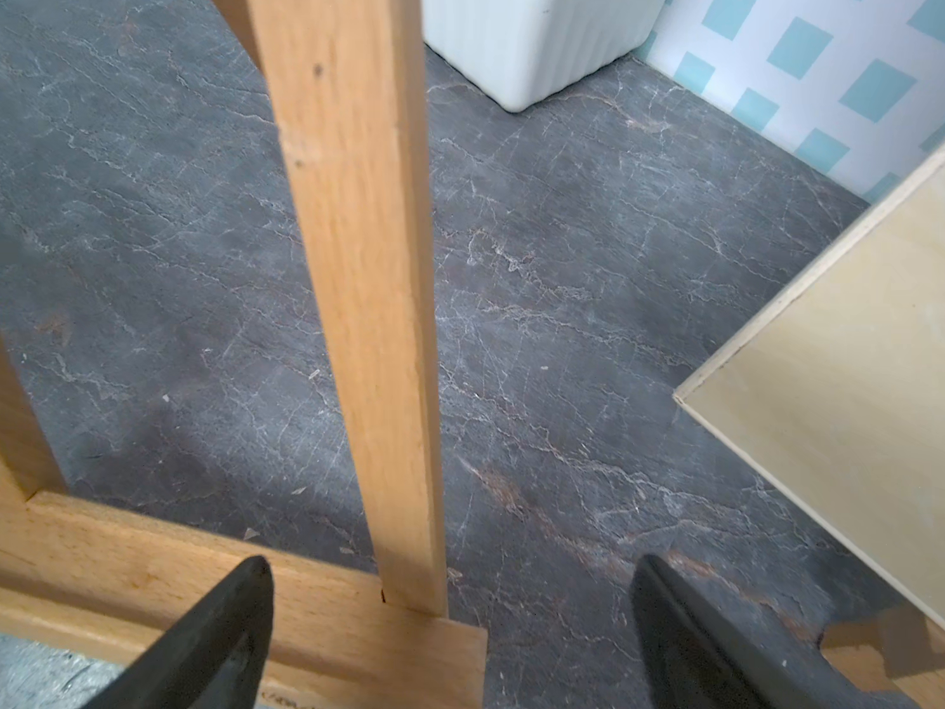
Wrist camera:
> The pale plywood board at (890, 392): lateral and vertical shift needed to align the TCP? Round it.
right 0.14 meters; up 0.01 meters
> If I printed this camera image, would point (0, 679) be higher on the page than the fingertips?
no
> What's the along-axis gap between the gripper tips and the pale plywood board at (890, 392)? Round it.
0.06 meters
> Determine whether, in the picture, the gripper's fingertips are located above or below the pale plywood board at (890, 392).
below
